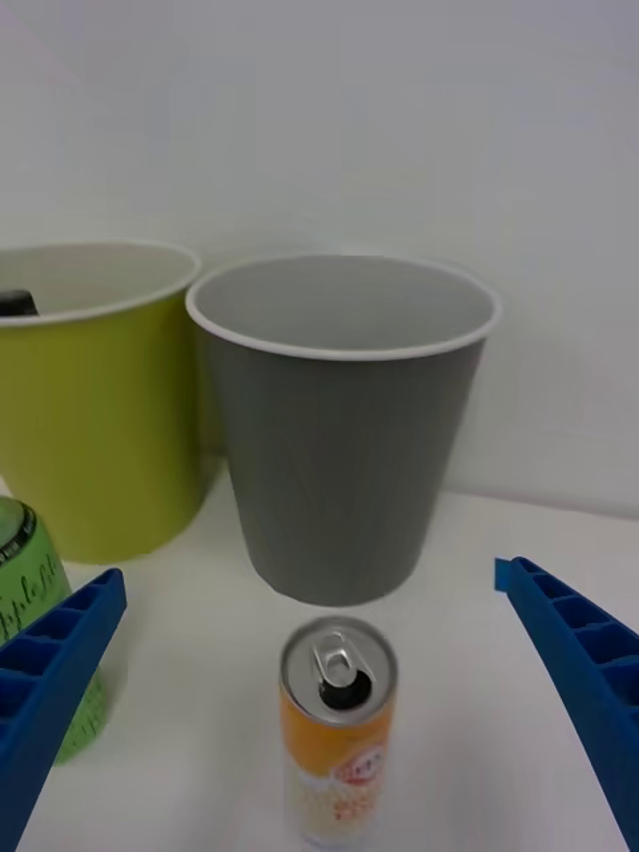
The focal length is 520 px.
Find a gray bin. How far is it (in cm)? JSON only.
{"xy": [340, 426], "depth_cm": 30.2}
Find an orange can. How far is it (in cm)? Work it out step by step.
Pixel: (337, 746)
Endpoints: (282, 727), (389, 737)
Apparent span = √((389 - 282)² + (737 - 727)²) = 107 px
True span ≈ 4.8 cm
Distance = focal length × true span / apparent span = 520 × 4.8 / 107 = 23.3 cm
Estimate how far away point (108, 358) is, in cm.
33.8
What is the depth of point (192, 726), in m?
0.333
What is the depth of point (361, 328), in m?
0.456
